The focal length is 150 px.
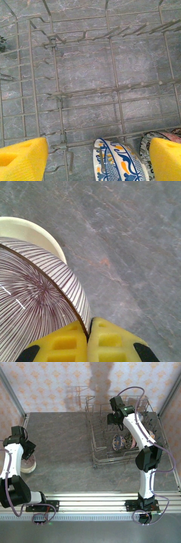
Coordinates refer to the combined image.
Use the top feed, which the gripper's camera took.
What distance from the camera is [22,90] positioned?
30.9 centimetres

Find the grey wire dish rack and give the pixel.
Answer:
(116, 81)

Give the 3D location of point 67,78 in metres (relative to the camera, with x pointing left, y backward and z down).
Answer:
(0.048, -0.311, -0.024)

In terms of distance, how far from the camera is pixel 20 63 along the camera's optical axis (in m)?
0.32

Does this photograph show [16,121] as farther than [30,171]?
Yes

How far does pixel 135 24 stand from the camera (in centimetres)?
32.4

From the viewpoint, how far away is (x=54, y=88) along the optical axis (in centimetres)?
30.8

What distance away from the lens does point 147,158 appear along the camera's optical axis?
0.27m

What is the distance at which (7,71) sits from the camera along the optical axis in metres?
0.32

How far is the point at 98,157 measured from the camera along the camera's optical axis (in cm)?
26.1

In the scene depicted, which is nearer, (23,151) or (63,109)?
(23,151)

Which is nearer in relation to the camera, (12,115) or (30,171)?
(30,171)

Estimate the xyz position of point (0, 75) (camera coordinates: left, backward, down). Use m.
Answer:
(0.178, -0.302, -0.031)

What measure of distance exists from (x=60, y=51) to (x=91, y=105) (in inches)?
5.32

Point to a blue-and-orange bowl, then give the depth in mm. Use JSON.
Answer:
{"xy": [118, 162], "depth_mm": 176}

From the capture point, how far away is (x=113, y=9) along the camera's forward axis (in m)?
0.33

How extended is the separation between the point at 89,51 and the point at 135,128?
18.8 centimetres

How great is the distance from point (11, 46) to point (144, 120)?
321mm

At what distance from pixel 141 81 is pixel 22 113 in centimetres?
25.2
